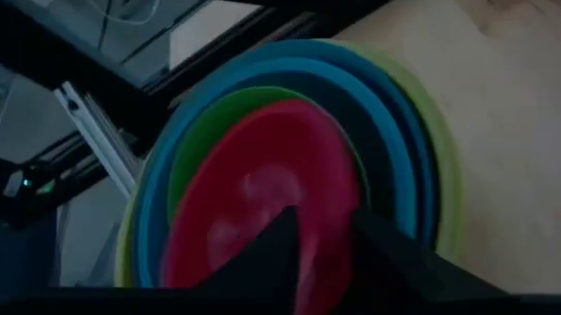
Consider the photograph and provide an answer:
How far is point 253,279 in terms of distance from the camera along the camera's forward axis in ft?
0.198

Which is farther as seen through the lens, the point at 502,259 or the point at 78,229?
the point at 78,229

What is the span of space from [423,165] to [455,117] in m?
0.108

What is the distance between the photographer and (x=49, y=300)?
35 millimetres

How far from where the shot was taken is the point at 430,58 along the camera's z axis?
0.754 feet

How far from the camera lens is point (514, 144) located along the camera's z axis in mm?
179

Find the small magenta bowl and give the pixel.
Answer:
(259, 184)

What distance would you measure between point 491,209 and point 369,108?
0.097 meters

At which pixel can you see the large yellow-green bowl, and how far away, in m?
[451, 184], 0.113 m

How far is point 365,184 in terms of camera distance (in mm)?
124

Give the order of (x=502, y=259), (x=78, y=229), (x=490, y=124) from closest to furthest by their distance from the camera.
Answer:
(x=502, y=259)
(x=490, y=124)
(x=78, y=229)

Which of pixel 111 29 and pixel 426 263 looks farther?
pixel 111 29

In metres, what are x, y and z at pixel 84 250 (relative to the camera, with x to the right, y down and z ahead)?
(-0.940, 0.449, 1.627)

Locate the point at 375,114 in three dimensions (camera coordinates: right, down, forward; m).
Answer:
(0.038, -0.017, 0.132)

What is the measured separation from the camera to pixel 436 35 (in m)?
0.235

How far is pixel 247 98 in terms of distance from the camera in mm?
178

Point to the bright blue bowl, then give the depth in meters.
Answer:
(310, 77), 0.160 meters

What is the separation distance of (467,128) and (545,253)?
0.256 feet

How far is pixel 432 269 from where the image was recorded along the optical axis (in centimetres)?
6.4

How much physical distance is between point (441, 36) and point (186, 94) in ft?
0.809
